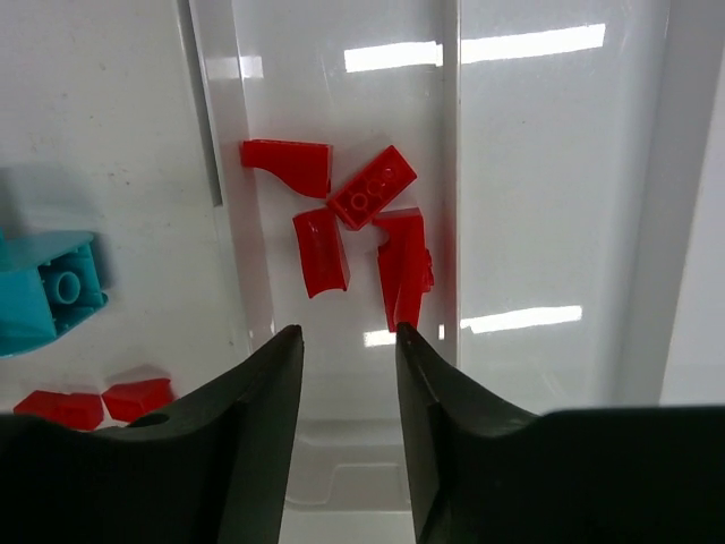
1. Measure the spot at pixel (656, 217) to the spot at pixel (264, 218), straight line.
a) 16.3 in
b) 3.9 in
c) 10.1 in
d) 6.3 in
d
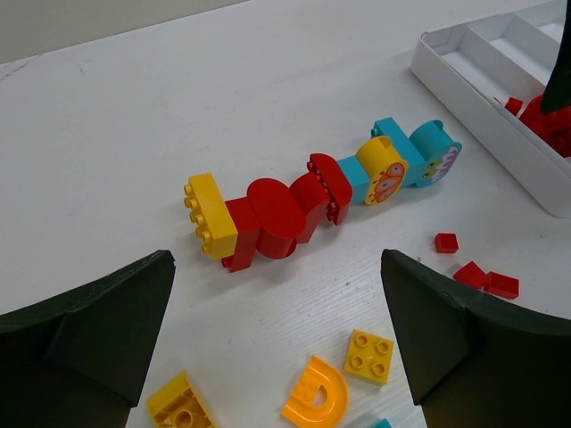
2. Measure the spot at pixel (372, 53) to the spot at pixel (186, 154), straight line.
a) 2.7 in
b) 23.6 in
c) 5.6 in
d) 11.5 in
d
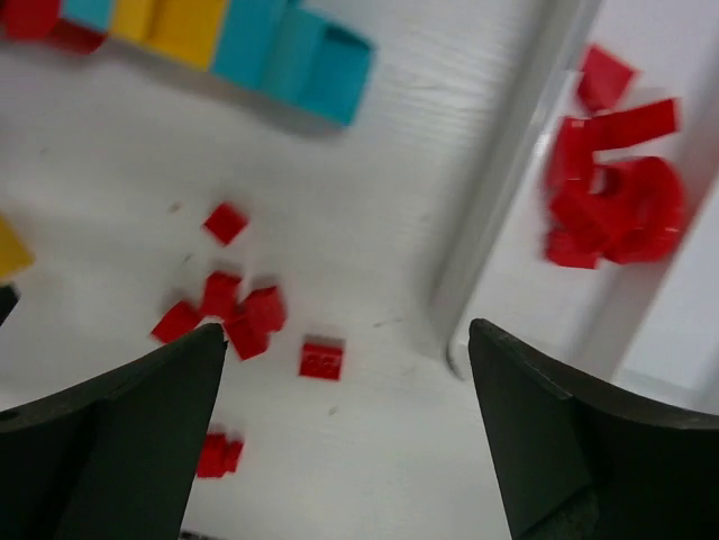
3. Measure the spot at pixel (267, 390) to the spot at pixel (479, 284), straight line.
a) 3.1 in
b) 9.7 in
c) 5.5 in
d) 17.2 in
c
